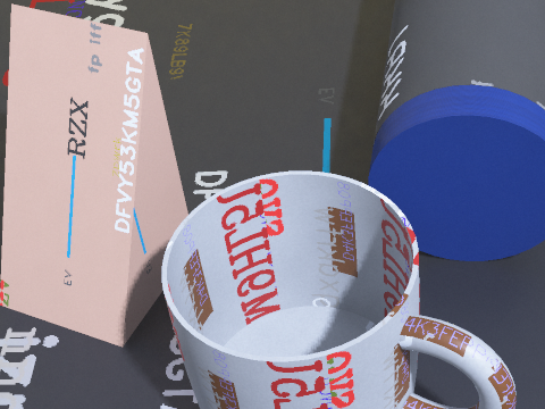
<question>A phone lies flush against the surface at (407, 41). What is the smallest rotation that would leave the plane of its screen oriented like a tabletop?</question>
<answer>~46 deg</answer>
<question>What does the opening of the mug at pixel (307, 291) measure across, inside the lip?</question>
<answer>~68 mm</answer>
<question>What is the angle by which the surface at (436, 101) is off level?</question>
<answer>~18 deg</answer>
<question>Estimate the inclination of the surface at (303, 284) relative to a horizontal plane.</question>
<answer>~86 deg</answer>
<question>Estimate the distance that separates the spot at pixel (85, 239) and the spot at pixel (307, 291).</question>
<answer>~76 mm</answer>
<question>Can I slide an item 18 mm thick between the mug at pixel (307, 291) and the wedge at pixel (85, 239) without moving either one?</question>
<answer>yes</answer>
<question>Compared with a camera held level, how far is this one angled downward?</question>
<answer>~44 deg</answer>
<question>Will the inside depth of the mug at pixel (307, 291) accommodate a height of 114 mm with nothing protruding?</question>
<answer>no</answer>
